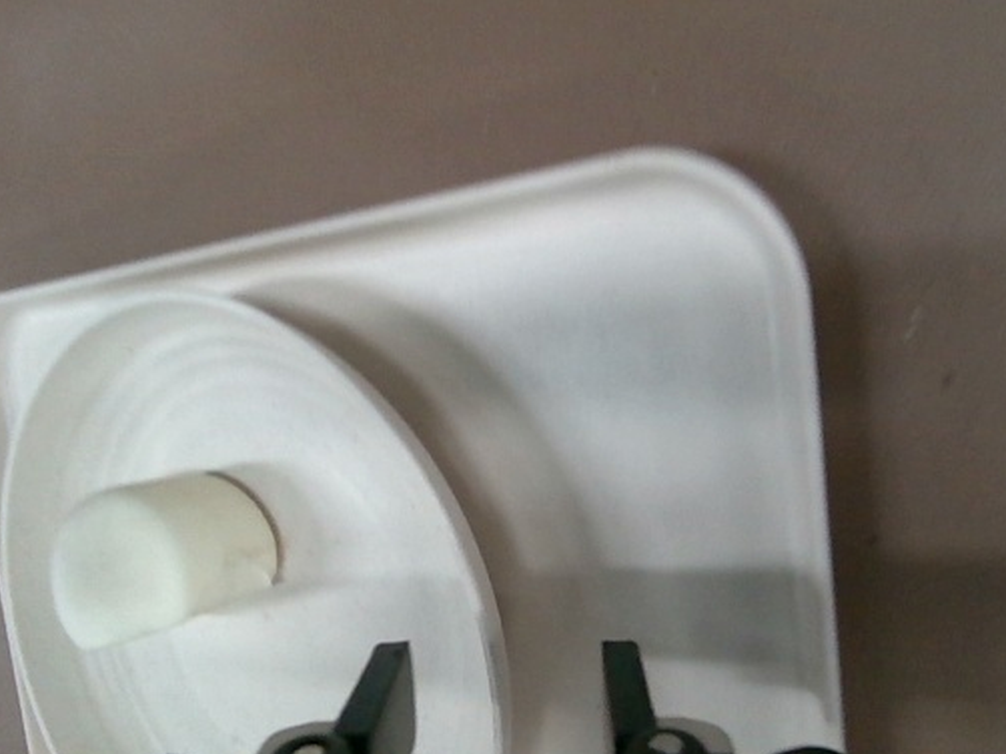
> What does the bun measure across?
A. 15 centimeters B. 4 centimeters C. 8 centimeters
B. 4 centimeters
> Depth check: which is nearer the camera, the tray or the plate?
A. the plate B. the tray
B. the tray
